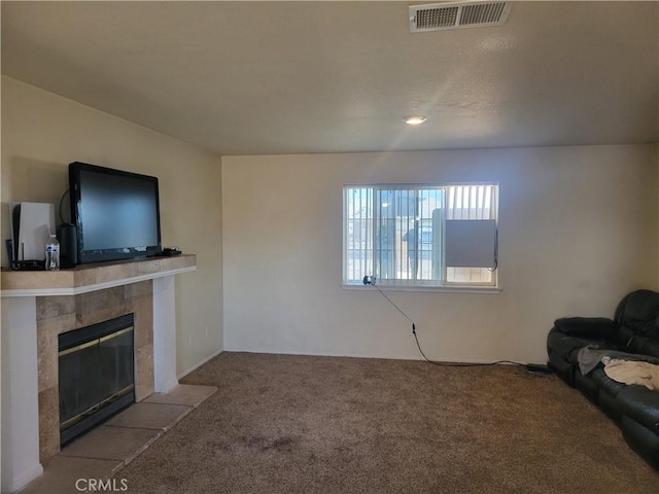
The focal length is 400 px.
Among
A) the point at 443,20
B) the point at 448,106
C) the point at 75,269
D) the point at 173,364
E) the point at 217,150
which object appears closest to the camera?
the point at 443,20

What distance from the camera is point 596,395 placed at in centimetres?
327

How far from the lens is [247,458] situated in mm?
2590

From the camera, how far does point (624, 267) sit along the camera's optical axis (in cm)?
416

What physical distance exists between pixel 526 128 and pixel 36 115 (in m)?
3.55

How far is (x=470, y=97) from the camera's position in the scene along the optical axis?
2.58 meters

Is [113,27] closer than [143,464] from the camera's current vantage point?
Yes

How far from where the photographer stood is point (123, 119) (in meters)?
3.16

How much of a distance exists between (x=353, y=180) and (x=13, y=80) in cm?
309

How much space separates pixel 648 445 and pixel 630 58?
2.24 m

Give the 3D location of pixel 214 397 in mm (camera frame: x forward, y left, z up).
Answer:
(3518, 997, -1311)

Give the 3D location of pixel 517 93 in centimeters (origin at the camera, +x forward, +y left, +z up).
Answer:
(249, -116, 95)

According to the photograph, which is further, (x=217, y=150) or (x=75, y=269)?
(x=217, y=150)

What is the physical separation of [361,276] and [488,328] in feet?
4.89

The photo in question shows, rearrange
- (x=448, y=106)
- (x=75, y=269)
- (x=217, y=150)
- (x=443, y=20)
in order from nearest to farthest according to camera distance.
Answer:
(x=443, y=20) → (x=75, y=269) → (x=448, y=106) → (x=217, y=150)

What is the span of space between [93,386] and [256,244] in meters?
2.35

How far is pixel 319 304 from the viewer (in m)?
4.73

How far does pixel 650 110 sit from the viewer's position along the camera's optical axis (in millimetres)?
2889

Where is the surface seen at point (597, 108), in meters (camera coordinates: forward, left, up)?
(2.83, -1.87, 0.97)

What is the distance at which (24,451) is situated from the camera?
225 centimetres

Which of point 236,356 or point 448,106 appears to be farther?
point 236,356

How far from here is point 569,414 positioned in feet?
10.5

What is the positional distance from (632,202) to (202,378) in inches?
184
